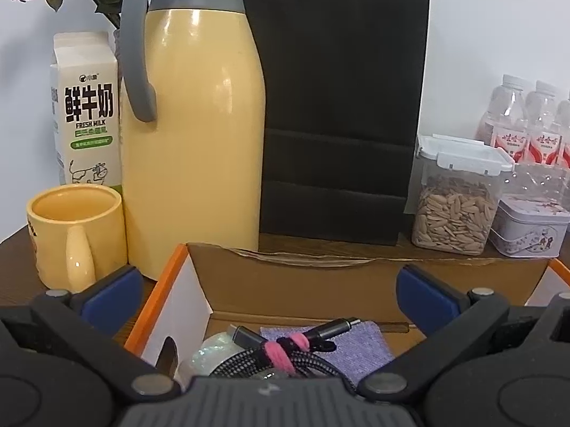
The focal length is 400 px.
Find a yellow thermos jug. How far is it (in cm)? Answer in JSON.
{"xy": [191, 121], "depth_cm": 31.8}
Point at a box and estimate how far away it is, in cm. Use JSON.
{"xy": [209, 289], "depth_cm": 30.6}
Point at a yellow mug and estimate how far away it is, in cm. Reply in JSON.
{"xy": [75, 224], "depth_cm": 30.1}
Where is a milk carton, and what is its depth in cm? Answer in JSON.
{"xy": [85, 92], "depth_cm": 40.6}
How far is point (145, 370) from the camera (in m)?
0.063
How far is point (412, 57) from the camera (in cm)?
40.7
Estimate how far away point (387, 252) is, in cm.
45.5
